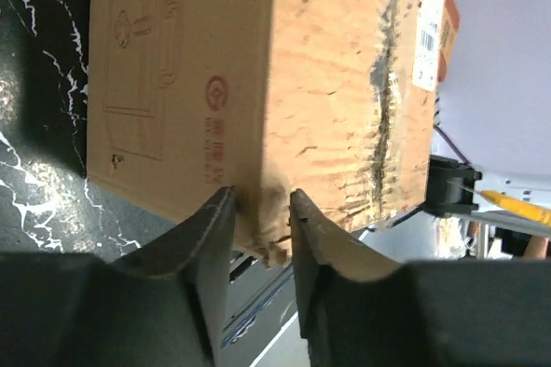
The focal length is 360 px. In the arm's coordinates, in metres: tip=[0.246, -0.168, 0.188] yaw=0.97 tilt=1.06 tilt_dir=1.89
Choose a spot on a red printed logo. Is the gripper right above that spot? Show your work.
Red printed logo: at (217, 89)
Spot straight below the gripper: (260, 193)
Gap right in the image ≈ -0.005 m
Gap up in the image ≈ 0.043 m
Image right, in the arm's axes = (cos(yaw), sin(yaw)) = (cos(0.97), sin(0.97)) = (0.565, 0.825)
Image up, in the arm's axes = (-sin(yaw), cos(yaw)) = (-0.825, 0.565)
Move = gap right × image right + gap up × image up = -0.005 × (0.565, 0.825) + 0.043 × (-0.825, 0.565) = (-0.038, 0.020) m
Goal = tip + move = (0.246, -0.168) + (-0.038, 0.020) = (0.208, -0.148) m
Distance to move = √((-0.038)² + 0.020²) = 0.043 m
Lined up (within 0.02 m)? 0.043 ≥ 0.02, so no
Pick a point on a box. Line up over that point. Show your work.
Box: at (262, 61)
Spot straight below the gripper: (260, 193)
Gap right in the image ≈ -0.004 m
Gap up in the image ≈ 0.052 m
Image right, in the arm's axes = (cos(yaw), sin(yaw)) = (cos(0.97), sin(0.97)) = (0.565, 0.825)
Image up, in the arm's axes = (-sin(yaw), cos(yaw)) = (-0.825, 0.565)
Move = gap right × image right + gap up × image up = -0.004 × (0.565, 0.825) + 0.052 × (-0.825, 0.565) = (-0.045, 0.026) m
Goal = tip + move = (0.246, -0.168) + (-0.045, 0.026) = (0.201, -0.142) m
Distance to move = √((-0.045)² + 0.026²) = 0.052 m
Already lined up (within 0.02 m)? 0.052 ≥ 0.02, so no
